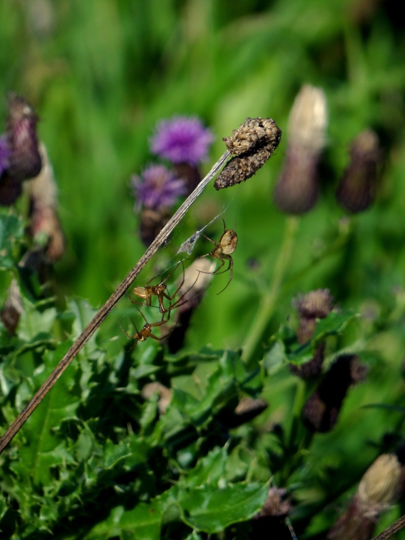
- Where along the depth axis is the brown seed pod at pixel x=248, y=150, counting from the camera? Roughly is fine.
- 7 inches.
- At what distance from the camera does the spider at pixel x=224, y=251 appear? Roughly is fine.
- 8 inches.
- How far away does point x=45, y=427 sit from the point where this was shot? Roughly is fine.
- 8 inches.
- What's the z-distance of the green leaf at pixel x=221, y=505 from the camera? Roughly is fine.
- 8 inches.
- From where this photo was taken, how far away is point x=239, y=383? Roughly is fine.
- 9 inches.
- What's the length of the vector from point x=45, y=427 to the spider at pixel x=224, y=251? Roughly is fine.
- 2 inches.
